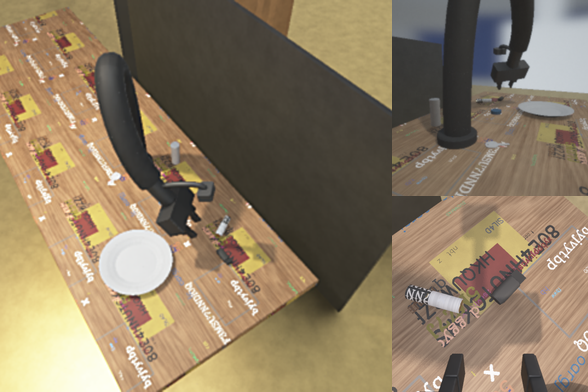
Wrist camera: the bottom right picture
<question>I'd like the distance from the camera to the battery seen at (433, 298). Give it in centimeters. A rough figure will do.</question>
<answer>approx. 18 cm</answer>
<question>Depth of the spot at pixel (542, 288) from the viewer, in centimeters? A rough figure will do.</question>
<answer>approx. 22 cm</answer>
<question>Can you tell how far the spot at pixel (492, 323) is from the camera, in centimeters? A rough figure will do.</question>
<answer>approx. 20 cm</answer>
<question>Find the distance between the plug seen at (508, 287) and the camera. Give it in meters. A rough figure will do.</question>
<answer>approx. 0.20 m</answer>
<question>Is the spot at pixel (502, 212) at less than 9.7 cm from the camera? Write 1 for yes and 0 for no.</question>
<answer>0</answer>
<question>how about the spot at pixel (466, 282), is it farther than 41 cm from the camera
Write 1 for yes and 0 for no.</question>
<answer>0</answer>
